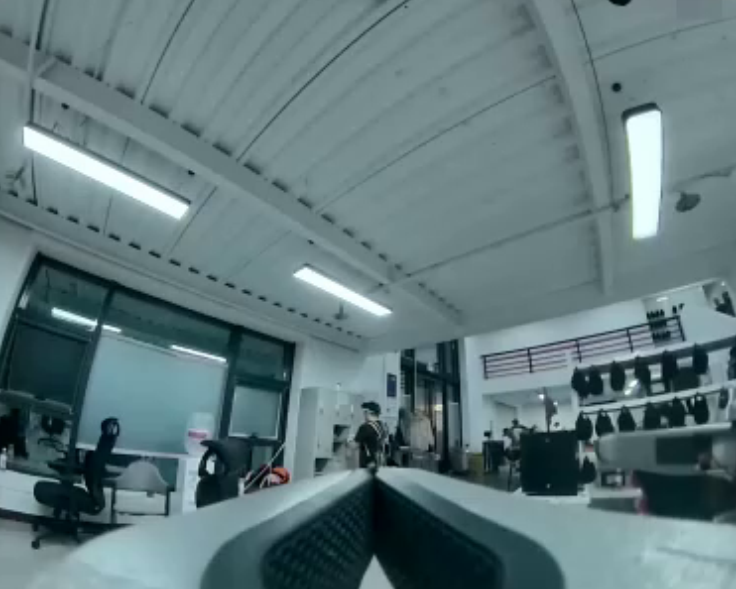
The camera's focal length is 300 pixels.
The depth of the spot at (522,480) is 179 centimeters.
The depth of the spot at (431,415) is 547 centimeters.
The depth of the spot at (211,90) is 139 centimeters.
The depth of the spot at (639,276) is 265 centimeters.
